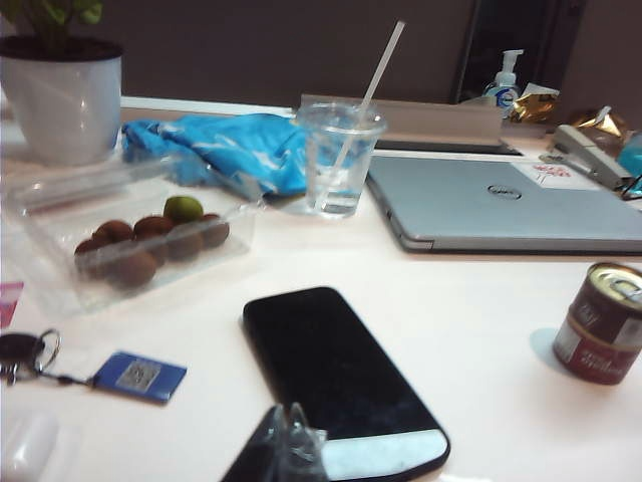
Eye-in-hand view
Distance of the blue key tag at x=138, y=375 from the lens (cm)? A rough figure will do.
Looks like 29 centimeters.
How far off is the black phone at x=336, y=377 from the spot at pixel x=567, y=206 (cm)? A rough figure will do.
Looks like 41 centimeters.
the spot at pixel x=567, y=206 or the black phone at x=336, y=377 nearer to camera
The black phone at x=336, y=377 is closer to the camera.
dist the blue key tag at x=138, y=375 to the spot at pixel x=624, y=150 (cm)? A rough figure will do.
The distance is about 73 centimeters.
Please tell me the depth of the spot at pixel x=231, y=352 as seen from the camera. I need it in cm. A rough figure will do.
I'd estimate 32 centimeters.
